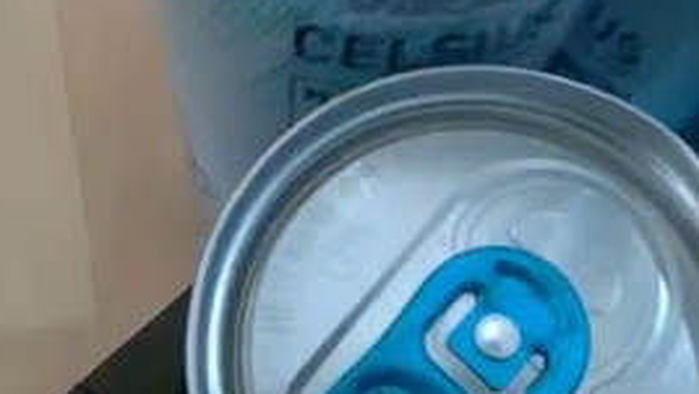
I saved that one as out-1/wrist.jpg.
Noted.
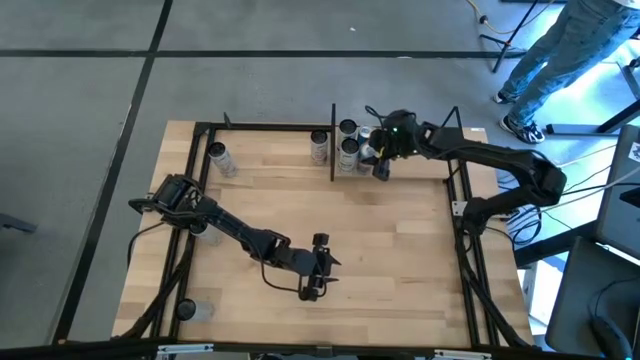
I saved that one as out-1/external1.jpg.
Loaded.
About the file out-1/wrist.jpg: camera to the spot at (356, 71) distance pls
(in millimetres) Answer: 88mm.
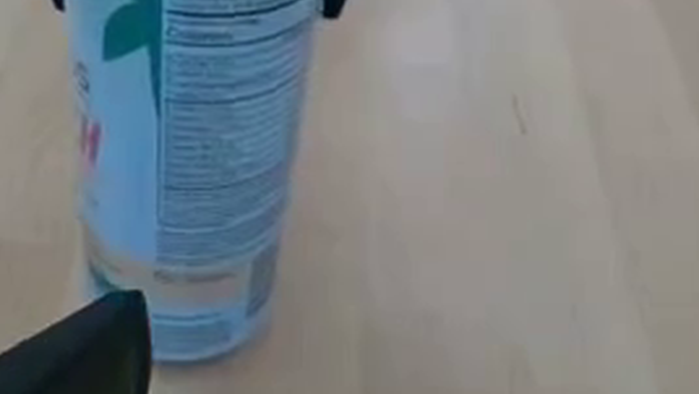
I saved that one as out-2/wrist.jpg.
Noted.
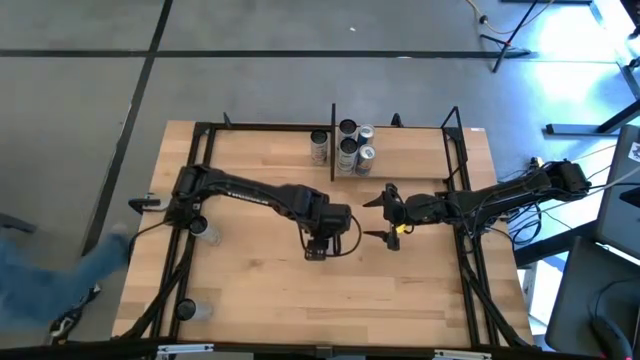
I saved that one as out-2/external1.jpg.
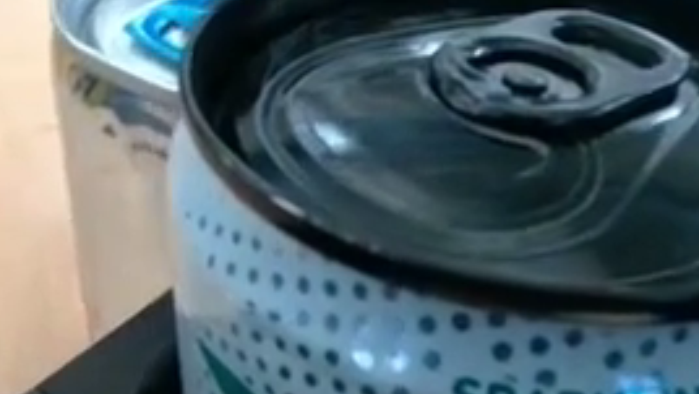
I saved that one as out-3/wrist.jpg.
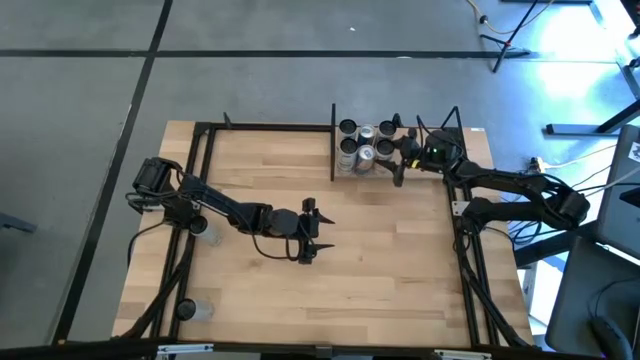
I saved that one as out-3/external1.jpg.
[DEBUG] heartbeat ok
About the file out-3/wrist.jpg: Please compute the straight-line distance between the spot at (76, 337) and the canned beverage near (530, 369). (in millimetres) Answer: 260mm.
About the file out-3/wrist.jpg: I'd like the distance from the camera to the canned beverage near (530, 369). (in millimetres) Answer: 57mm.
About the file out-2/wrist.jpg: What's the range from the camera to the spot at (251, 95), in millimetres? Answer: 194mm.
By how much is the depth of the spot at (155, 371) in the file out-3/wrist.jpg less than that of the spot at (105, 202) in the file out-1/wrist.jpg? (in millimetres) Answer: 191mm.
